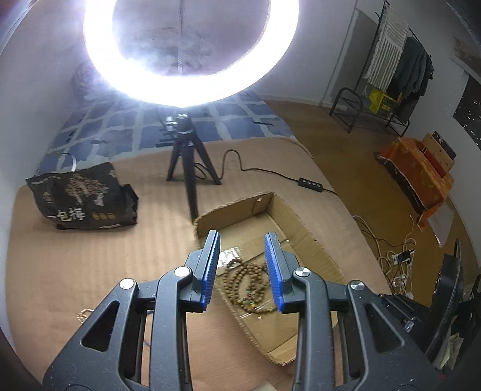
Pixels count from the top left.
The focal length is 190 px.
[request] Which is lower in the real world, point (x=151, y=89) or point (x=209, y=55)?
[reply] point (x=151, y=89)
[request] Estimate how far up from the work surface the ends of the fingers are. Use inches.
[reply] 7.8 inches
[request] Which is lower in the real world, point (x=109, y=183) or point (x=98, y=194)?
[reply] point (x=98, y=194)
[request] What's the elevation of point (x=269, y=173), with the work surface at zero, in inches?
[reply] 0.0 inches
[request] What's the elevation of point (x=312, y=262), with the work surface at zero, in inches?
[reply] 1.1 inches
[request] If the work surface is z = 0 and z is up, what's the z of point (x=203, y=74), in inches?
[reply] 10.2 inches
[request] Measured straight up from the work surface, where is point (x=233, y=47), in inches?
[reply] 11.7 inches
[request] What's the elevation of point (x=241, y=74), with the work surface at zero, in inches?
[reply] 10.4 inches
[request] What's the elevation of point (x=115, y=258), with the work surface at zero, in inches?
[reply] 0.0 inches
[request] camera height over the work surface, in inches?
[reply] 12.5 inches
